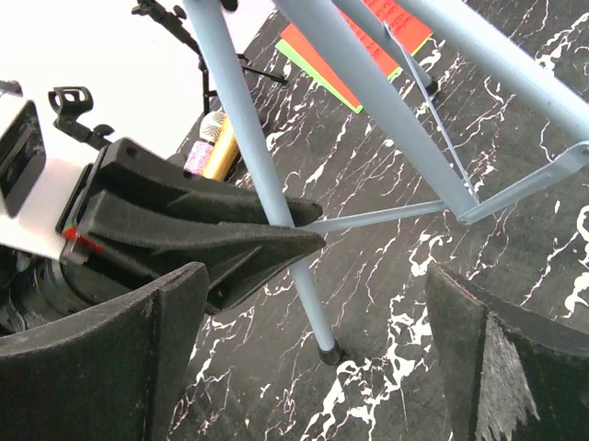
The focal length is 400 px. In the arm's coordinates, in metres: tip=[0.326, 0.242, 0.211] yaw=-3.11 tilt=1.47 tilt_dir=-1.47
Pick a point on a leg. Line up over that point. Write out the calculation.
Leg: pixel (229, 82)
Going straight down, the gripper lands at: (482, 367)
Gap right in the image ~ -0.012 m
Gap up in the image ~ 0.072 m
Image right, in the arm's axes = (cos(yaw), sin(yaw)) = (cos(-3.11), sin(-3.11)) = (-1.000, -0.032)
Image up, in the arm's axes = (-sin(yaw), cos(yaw)) = (0.032, -1.000)
Move = gap right * image right + gap up * image up = -0.012 * (-1.000, -0.032) + 0.072 * (0.032, -1.000) = (0.014, -0.072) m
Goal = tip + move = (0.326, 0.242) + (0.014, -0.072) = (0.340, 0.170) m
Length of the move = sqrt(0.014**2 + (-0.072)**2) = 0.073 m
Already lined up (within 0.02 m)? 0.073 >= 0.02, so no
